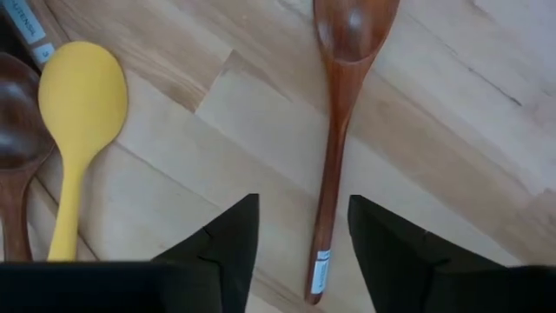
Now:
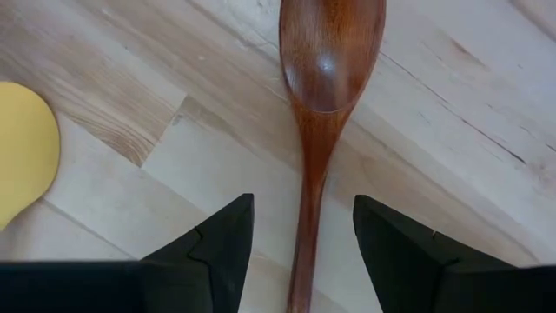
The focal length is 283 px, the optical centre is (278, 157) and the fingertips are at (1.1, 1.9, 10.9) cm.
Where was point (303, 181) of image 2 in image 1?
[330, 123]
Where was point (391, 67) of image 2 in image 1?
[407, 20]
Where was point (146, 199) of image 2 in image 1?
[198, 140]
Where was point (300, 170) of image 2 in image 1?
[327, 114]
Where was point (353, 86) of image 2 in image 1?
[375, 38]
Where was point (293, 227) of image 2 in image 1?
[320, 161]
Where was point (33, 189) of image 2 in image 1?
[106, 134]
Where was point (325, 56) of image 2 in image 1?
[352, 11]
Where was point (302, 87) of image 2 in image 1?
[332, 41]
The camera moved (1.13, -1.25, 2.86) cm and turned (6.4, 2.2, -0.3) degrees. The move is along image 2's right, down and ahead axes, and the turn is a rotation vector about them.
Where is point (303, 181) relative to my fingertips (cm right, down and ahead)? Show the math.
In image 1: (330, 123)
Lens distortion: small
Without the rotation = (330, 123) rotated by (-6.4, -2.2, 0.3) degrees = (319, 155)
Shift in y = 155 - 181 = -26 px
Pixels from centre = 155 - 157 = -2 px
Depth = (focal length · move down - pixels from centre · move ahead) / shift = (283 · (-1.25) - (-2) · 2.86) / (-26) = (-353.75 - (-5.72)) / (-26) = -348.03 / (-26) = 13.4 cm
Right of the camera = (x - centre x) · depth / focal length = (303 - 278) · 13.4 / 283 = 1.2 cm
Down from the camera = (y - centre y) · depth / focal length = (181 - 157) · 13.4 / 283 = 1.1 cm
Offset = (right, down, depth) - fingertips = (1.2, 1.1, 13.4) - (1.1, 1.9, 10.9) = (0.1, -0.8, 2.5) cm
Between the fingers? no
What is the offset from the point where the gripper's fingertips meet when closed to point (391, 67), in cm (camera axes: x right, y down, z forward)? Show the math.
In image 1: (407, 20)
Lens distortion: small
Without the rotation = (407, 20) rotated by (-6.4, -2.2, 0.3) degrees = (389, 60)
Shift in y = 60 - 67 = -7 px, too small to triangulate
Depth ≈ 12.3 cm
Right of the camera = (x - centre x) · depth / focal length = (391 - 278) · 12.3 / 283 = 4.9 cm
Down from the camera = (y - centre y) · depth / focal length = (67 - 157) · 12.3 / 283 = -3.9 cm
Offset = (right, down, depth) - fingertips = (4.9, -3.9, 12.3) - (1.1, 1.9, 10.9) = (3.8, -5.8, 1.4) cm
Between the fingers? no
